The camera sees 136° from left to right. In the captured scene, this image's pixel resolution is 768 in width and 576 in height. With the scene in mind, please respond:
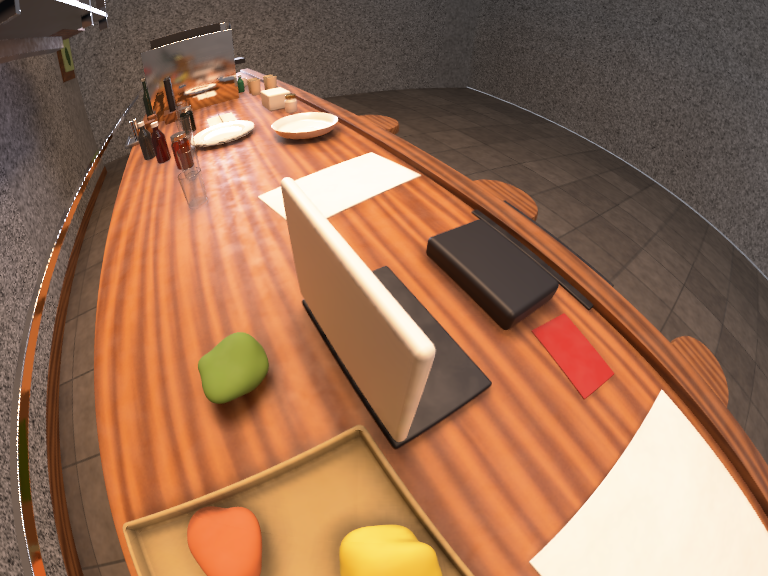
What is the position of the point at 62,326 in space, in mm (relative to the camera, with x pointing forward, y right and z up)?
(1585, -2441, -292)

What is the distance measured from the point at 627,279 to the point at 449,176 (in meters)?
2.341

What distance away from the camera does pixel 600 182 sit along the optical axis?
3.541 metres

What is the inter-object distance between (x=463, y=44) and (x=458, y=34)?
1.007 feet

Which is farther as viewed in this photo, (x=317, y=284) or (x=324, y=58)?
(x=324, y=58)

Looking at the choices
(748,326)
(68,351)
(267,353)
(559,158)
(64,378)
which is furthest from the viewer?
(559,158)

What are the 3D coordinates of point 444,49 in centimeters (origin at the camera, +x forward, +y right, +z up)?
(573.9, 133.7, 527.1)

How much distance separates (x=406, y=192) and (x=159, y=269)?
2.135 feet

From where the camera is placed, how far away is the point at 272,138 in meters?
1.120

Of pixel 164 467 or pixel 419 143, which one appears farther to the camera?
pixel 419 143

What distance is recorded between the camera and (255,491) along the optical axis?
0.337 m

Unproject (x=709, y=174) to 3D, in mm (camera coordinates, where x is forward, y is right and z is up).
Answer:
(3103, 5260, 1834)

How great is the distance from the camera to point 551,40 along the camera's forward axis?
4470mm

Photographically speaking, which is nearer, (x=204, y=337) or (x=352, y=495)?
(x=352, y=495)

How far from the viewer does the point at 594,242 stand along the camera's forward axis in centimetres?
254.8

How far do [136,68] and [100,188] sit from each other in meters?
1.973

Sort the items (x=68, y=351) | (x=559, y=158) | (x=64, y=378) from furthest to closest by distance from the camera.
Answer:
1. (x=559, y=158)
2. (x=68, y=351)
3. (x=64, y=378)

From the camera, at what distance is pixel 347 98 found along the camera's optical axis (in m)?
5.274

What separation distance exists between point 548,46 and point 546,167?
11.827 feet

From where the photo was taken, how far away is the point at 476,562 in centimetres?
29.0

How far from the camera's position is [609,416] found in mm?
423

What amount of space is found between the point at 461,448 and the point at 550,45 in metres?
7.251

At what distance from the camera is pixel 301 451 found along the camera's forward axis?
0.390 meters
